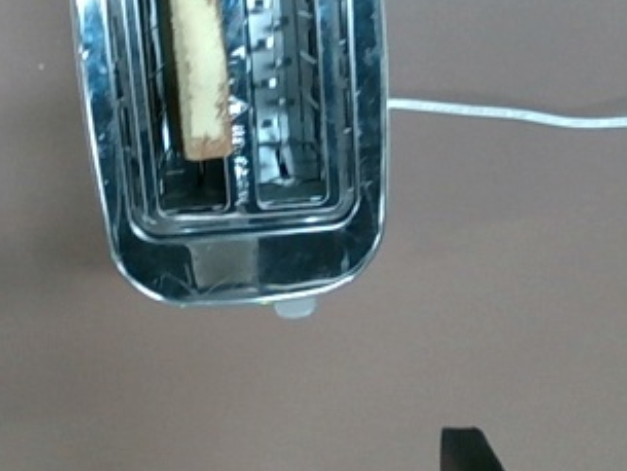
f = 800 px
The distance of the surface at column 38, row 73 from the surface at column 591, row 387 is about 50cm.
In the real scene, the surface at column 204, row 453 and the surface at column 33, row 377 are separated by 15cm, point to point.
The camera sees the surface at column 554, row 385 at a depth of 67cm.
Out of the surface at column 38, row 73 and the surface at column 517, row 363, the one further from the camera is the surface at column 517, row 363.
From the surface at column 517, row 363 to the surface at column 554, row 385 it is 4cm.
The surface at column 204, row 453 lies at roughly 66cm from the camera.
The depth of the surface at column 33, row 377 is 62cm.
